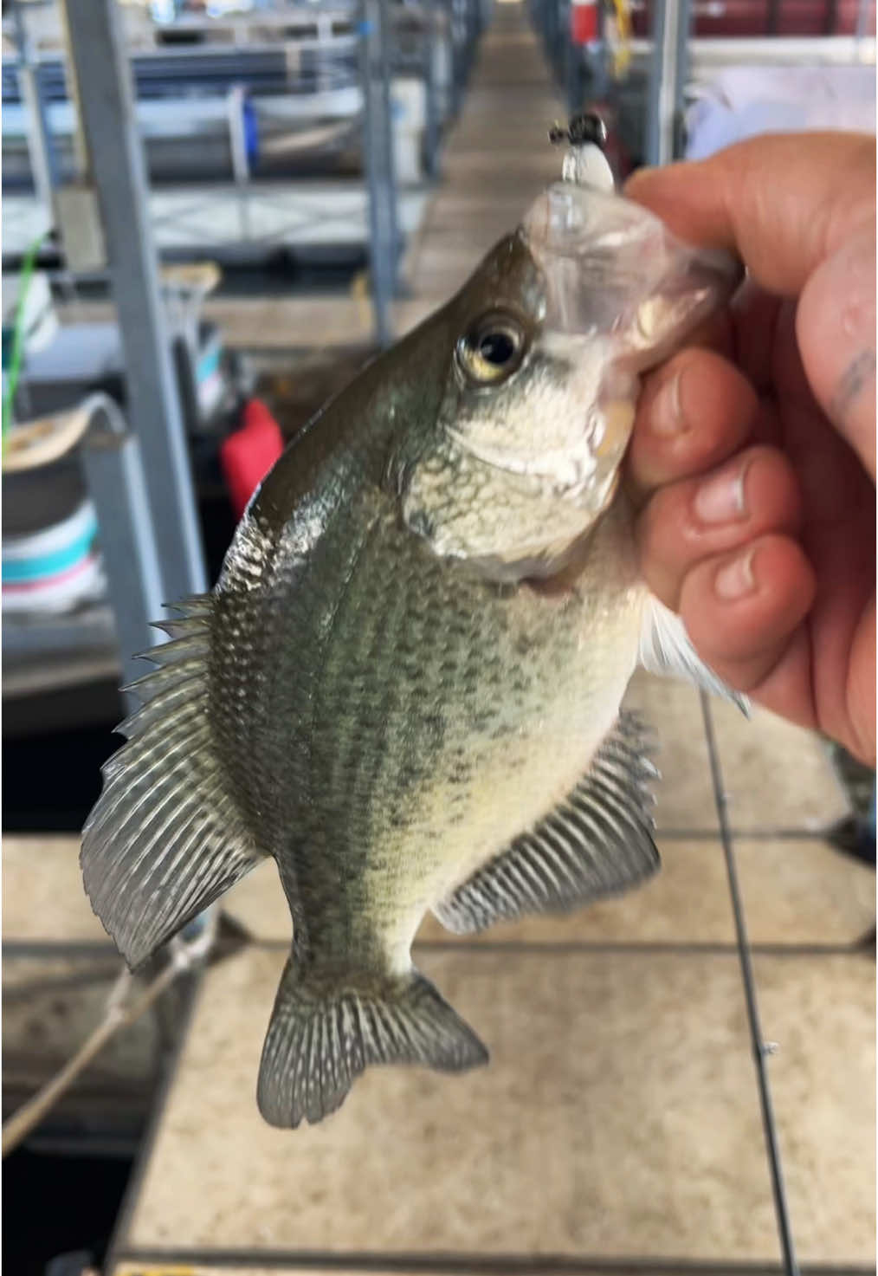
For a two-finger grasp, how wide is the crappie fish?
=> 8.6 cm
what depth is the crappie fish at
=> 32.2 cm
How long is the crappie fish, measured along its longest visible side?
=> 18.0 cm
